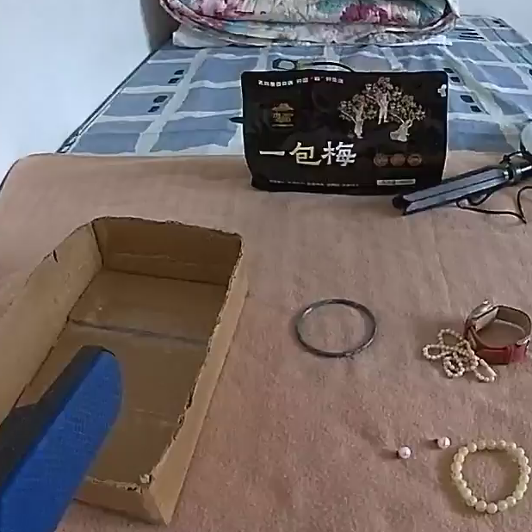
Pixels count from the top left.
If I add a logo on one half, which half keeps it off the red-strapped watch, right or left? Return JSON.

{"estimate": "left"}

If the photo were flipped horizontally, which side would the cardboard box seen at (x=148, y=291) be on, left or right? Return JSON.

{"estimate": "right"}

